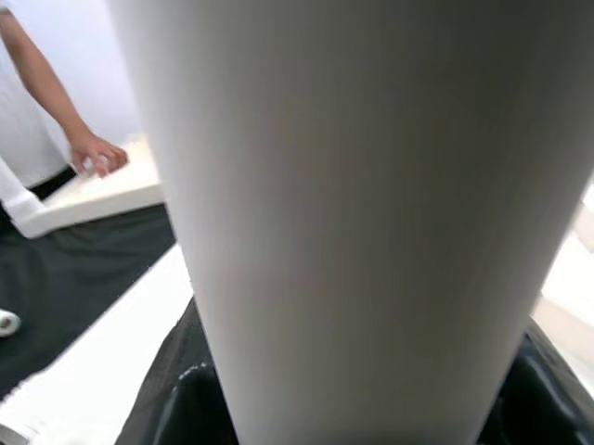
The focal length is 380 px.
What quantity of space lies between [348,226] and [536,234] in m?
0.024

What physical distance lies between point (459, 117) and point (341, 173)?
13 mm

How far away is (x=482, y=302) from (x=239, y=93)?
0.040 metres

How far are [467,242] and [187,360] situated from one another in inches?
1.84

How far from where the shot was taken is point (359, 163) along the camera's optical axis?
0.128ft

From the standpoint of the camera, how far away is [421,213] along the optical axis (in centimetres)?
4.2

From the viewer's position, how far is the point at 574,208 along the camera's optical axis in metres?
0.048

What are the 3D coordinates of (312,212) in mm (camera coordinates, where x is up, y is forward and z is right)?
(1, 42, 2)

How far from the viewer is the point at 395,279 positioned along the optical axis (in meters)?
0.046

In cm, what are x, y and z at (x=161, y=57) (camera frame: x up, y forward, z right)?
(1.7, 3.9, -1.4)

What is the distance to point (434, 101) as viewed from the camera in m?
0.036

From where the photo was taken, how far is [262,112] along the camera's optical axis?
0.038 metres

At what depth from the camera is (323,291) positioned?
4.7 centimetres

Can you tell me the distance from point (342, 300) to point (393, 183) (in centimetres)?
1.7

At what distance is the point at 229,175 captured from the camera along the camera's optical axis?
0.140 feet

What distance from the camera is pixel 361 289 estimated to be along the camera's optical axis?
4.7cm

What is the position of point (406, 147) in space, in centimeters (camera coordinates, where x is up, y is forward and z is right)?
(0.7, 3.8, 1.1)
